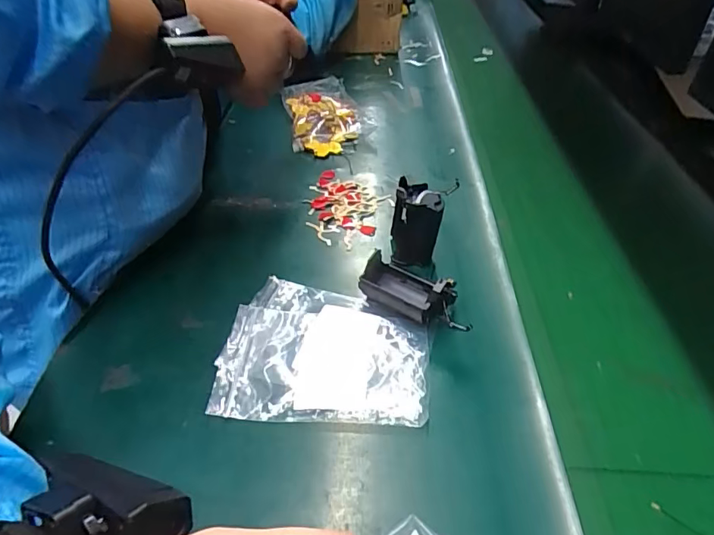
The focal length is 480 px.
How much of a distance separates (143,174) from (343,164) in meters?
0.261

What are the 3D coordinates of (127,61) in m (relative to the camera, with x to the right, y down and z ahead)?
(-0.167, -0.150, 0.353)

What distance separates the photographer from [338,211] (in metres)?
0.518

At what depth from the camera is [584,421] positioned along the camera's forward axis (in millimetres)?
348

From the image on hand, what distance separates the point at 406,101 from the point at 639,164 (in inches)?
17.86

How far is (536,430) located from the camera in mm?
321

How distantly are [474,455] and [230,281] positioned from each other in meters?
0.252

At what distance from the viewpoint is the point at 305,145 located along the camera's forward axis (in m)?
0.633

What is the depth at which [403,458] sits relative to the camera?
1.007ft

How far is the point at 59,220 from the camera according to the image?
38.6 centimetres

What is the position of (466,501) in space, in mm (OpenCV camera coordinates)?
(65, 138, 286)

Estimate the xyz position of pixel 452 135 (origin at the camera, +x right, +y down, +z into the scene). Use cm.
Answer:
(12.7, -17.6, 64.5)

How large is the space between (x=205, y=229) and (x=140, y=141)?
136mm

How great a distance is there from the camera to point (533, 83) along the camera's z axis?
1.277 metres

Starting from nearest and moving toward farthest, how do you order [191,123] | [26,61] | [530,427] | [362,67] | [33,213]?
[26,61] → [530,427] → [33,213] → [191,123] → [362,67]

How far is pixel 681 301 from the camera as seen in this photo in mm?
753

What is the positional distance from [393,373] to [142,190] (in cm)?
25.4

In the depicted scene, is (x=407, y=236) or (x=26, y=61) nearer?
(x=26, y=61)

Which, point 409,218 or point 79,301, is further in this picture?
point 409,218

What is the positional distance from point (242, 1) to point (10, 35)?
218 millimetres

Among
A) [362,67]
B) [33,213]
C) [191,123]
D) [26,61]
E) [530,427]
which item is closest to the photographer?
[26,61]

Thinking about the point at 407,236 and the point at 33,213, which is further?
the point at 407,236

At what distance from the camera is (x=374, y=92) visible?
0.802m
